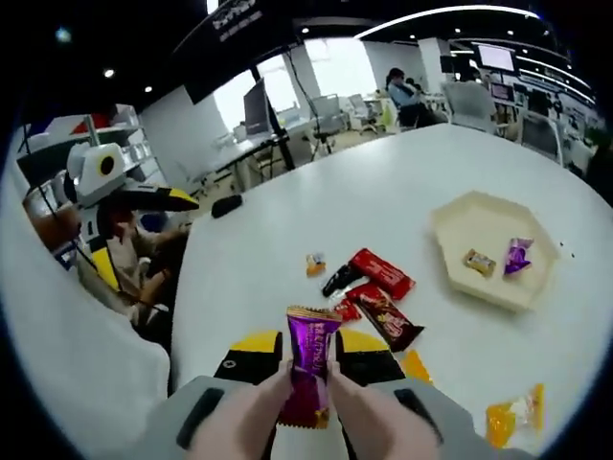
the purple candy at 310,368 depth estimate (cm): 9
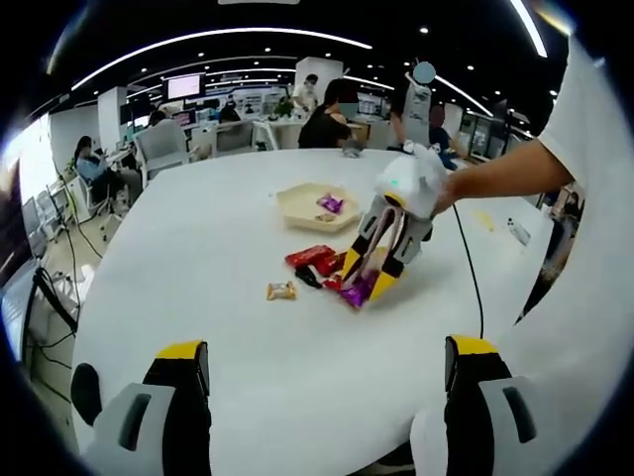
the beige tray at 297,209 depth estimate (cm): 50
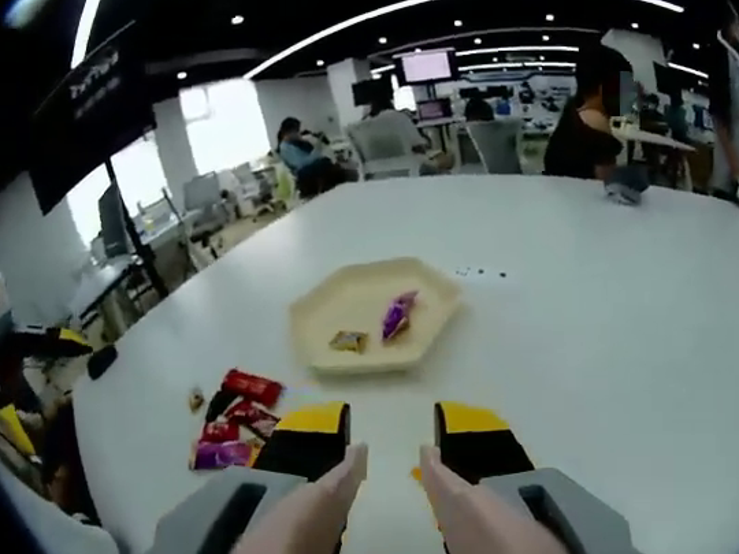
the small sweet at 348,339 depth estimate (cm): 33
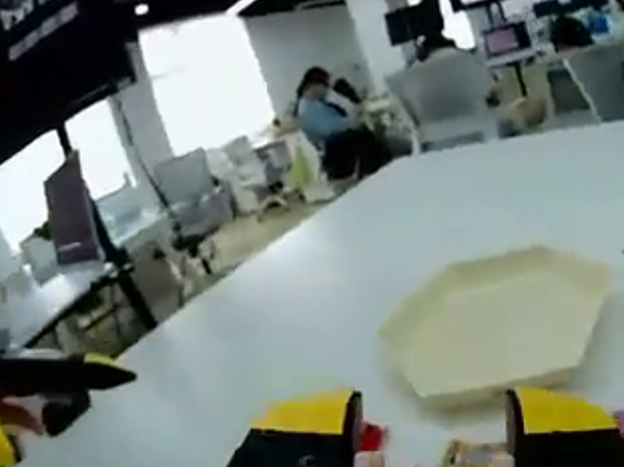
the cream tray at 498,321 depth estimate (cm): 36
